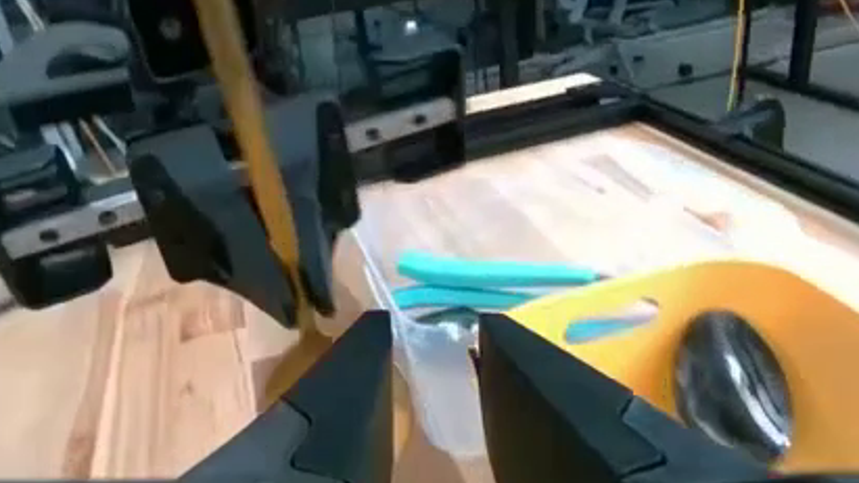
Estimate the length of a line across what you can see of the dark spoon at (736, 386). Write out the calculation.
True size ~ 4.4 cm
Endpoints: (676, 391), (787, 383)
Apparent size = sqrt((787 - 676)**2 + (391 - 383)**2) = 111 px
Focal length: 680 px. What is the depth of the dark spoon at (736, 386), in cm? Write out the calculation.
Distance from the camera = focal length * true size / apparent size = 680 * 4.4 / 111 = 27.0 cm
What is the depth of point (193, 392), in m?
0.392
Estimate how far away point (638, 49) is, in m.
3.479
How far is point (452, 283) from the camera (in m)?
0.382
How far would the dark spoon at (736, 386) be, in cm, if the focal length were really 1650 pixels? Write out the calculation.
Distance from the camera = focal length * true size / apparent size = 1650 * 4.4 / 111 = 65.4 cm
